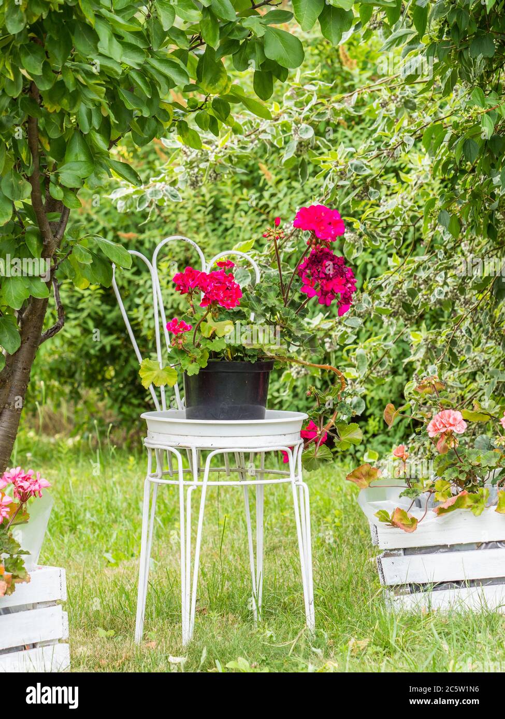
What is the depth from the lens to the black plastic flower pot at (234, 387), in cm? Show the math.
Edge pixels: (184, 391), (268, 390)
Physical size across the line of sight ≈ 18.5 cm
Apparent size = √((268 - 184)² + (391 - 390)²) = 84 px
Focal length ≈ 2920 px
Distance = focal length × physical size / apparent size = 2920 × 18.5 / 84 = 643.1 cm
